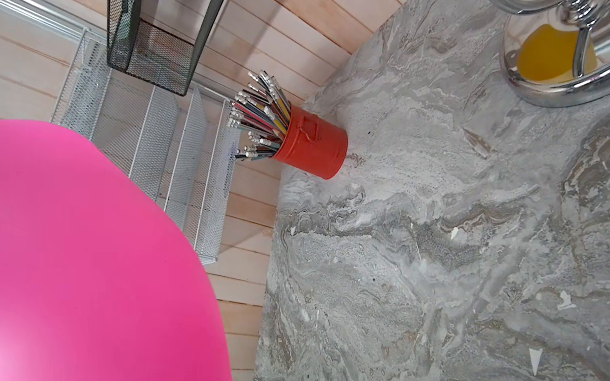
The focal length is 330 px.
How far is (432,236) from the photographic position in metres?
0.368

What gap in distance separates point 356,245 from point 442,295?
0.170 m

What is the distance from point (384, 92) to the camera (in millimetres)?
533

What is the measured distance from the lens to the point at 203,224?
654 millimetres

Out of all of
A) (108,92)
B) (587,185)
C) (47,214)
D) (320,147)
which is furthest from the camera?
(108,92)

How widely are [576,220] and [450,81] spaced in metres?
0.223

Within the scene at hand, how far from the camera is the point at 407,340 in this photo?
353 mm

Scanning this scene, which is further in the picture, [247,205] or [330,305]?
[247,205]

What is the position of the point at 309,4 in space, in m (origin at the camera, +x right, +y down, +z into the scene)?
(0.010, -0.303, 0.622)

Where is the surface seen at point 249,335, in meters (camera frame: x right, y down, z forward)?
(-0.129, 0.324, 0.757)

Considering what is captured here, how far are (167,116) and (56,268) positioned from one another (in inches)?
24.76

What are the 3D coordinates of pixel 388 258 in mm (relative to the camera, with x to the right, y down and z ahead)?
(108, 85, 418)

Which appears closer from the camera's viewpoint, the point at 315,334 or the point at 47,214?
the point at 47,214

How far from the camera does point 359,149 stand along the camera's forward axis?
550 millimetres

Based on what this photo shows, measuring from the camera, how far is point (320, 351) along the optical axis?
489 millimetres

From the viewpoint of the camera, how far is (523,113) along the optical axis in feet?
1.042

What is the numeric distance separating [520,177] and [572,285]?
0.328ft

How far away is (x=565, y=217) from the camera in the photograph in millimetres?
258

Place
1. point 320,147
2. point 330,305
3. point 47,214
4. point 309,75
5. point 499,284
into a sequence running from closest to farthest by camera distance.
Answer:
point 47,214, point 499,284, point 330,305, point 320,147, point 309,75

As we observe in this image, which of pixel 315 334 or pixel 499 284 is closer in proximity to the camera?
pixel 499 284

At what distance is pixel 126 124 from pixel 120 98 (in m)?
0.046

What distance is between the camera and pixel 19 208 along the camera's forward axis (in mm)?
98

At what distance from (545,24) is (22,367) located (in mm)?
404
